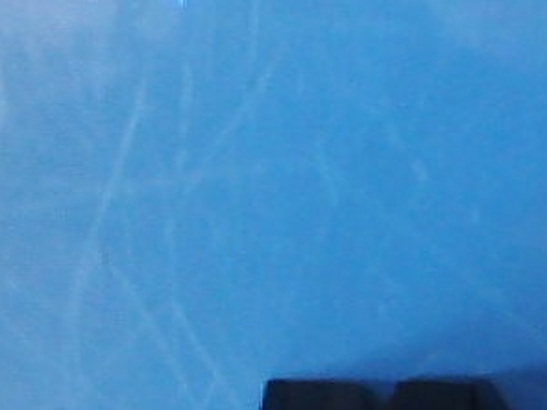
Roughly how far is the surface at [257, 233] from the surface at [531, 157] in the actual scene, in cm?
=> About 3.5 cm apart.
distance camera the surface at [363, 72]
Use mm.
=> 108 mm.
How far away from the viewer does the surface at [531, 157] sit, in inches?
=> The depth is 4.2 in.
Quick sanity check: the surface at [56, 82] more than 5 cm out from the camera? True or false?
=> True.
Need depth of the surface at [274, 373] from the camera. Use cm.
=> 11.4 cm, roughly.
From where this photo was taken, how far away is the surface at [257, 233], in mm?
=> The camera is 112 mm from the surface at [257, 233].
